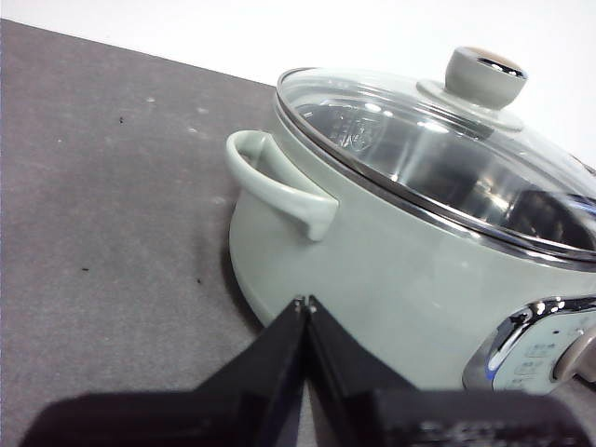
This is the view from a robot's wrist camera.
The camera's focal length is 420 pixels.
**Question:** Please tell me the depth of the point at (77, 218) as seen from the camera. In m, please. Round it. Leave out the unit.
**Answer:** 0.32

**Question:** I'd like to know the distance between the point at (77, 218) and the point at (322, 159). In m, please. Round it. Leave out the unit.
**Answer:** 0.21

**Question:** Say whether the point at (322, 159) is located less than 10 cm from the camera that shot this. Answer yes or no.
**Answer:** no

